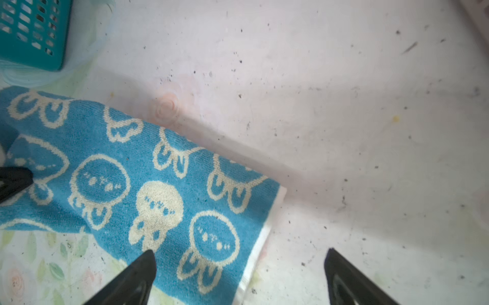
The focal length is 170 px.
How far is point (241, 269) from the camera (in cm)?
15.1
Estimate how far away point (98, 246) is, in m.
0.219
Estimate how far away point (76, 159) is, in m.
0.171
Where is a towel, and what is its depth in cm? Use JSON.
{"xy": [128, 184], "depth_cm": 17.1}
